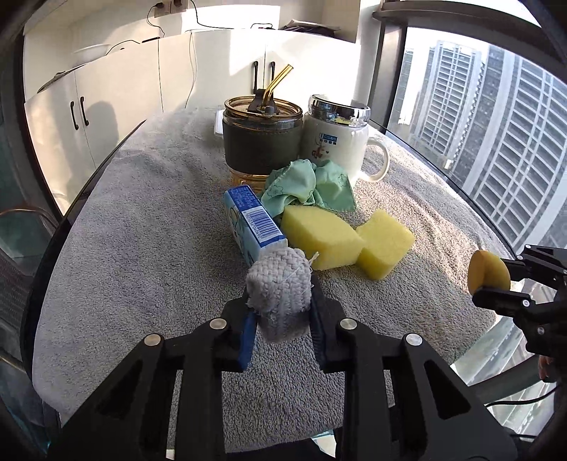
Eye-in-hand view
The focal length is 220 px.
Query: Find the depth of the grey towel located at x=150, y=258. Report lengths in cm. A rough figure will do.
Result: 19cm
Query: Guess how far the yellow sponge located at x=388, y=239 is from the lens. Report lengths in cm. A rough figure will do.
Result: 20cm
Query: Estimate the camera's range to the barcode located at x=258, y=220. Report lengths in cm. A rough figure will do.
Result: 16cm
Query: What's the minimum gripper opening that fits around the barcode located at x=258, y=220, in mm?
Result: 18mm
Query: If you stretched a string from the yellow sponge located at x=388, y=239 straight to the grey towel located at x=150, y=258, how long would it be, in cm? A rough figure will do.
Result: 24cm
